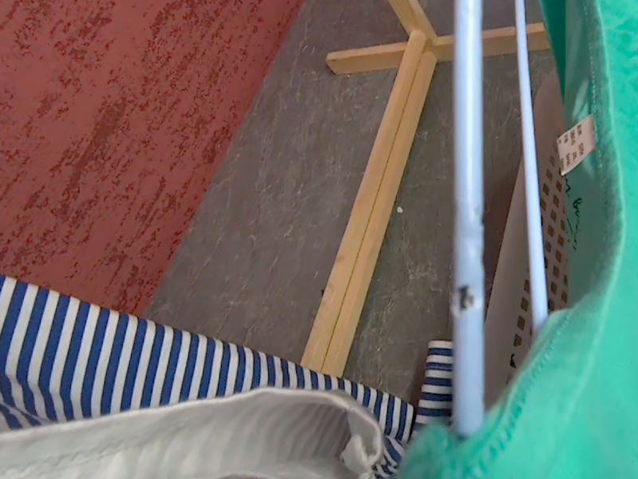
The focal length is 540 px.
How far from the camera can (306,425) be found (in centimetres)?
16.9

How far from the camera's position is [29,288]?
33.2cm

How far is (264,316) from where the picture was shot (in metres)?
0.55

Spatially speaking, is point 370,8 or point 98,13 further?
point 370,8

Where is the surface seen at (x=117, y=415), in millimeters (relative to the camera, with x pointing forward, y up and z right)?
(145, -37, -43)

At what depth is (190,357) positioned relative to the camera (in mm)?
350

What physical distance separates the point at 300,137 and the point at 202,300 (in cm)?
19.3

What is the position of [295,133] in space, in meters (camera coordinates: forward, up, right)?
(0.650, 0.116, -0.021)

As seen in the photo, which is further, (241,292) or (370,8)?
(370,8)

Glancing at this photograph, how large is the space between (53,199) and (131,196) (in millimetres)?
72

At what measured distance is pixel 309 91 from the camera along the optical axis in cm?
67.1

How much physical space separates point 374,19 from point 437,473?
656 mm

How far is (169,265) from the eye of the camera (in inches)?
26.52

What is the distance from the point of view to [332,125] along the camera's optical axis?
61.8 centimetres

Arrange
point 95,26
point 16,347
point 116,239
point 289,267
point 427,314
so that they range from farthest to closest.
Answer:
point 116,239 → point 95,26 → point 289,267 → point 427,314 → point 16,347

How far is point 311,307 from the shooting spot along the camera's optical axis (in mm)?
522

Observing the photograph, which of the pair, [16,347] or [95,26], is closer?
[16,347]

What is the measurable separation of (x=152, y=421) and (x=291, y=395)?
3.5cm

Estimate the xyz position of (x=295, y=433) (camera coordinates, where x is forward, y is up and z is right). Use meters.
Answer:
(0.168, -0.052, -0.005)

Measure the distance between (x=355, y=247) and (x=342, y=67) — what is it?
25.2 centimetres

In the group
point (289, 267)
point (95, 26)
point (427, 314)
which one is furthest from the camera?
point (95, 26)

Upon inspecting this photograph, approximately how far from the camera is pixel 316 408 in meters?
0.17

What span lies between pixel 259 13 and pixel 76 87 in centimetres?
24.1
